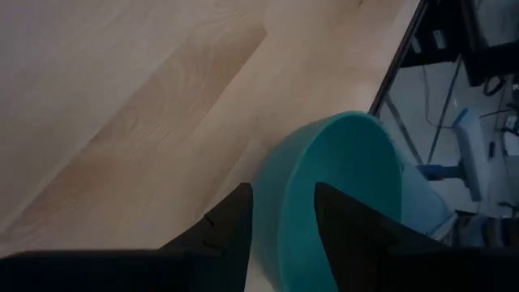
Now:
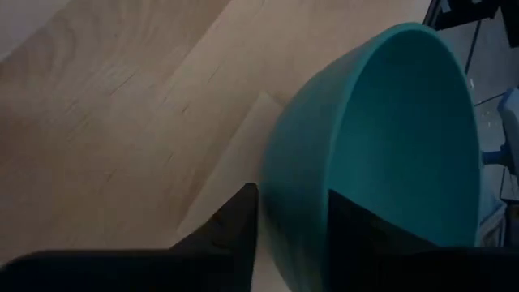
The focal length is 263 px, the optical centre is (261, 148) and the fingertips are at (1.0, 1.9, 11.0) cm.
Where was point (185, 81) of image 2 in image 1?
[202, 134]
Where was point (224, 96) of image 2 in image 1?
[227, 143]
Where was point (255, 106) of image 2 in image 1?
[247, 148]
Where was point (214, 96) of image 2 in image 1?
[220, 143]
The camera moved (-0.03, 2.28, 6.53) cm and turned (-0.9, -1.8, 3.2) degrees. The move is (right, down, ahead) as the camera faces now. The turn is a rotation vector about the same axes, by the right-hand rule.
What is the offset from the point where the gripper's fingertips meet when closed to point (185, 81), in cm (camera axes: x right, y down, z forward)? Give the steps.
Match in image 1: (202, 134)
Lens distortion: small
Corrected for the turn = (202, 134) rotated by (0.9, 1.8, -3.2) degrees = (210, 133)
Parallax in y = 133 − 81 = 52 px
Pixels from centre = 133 − 148 = -15 px
Depth = (focal length × move down − pixels from centre × move ahead) / parallax = (263 × 2.28 − (-15) × 6.53) / 52 = (599.64 − (-97.95)) / 52 = 697.59 / 52 = 13.4 cm
Right of the camera = (x − centre x) × depth / focal length = (185 − 261) × 13.4 / 263 = -3.9 cm
Down from the camera = (y − centre y) × depth / focal length = (81 − 148) × 13.4 / 263 = -3.4 cm
Offset = (right, down, depth) − fingertips = (-3.9, -3.4, 13.4) − (1.0, 1.9, 11.0) = (-4.9, -5.3, 2.4) cm
Between the fingers? no
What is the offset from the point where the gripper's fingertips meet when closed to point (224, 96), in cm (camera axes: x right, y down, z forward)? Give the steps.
Match in image 1: (227, 143)
Lens distortion: small
Corrected for the turn = (227, 143) rotated by (0.9, 1.8, -3.2) degrees = (235, 141)
Parallax in y = 141 − 96 = 45 px
Pixels from centre = 141 − 148 = -7 px
Depth = (focal length × move down − pixels from centre × move ahead) / parallax = (263 × 2.28 − (-7) × 6.53) / 45 = (599.64 − (-45.71)) / 45 = 645.35 / 45 = 14.3 cm
Right of the camera = (x − centre x) × depth / focal length = (224 − 261) × 14.3 / 263 = -2.0 cm
Down from the camera = (y − centre y) × depth / focal length = (96 − 148) × 14.3 / 263 = -2.8 cm
Offset = (right, down, depth) − fingertips = (-2.0, -2.8, 14.3) − (1.0, 1.9, 11.0) = (-3.0, -4.7, 3.3) cm
Between the fingers? no
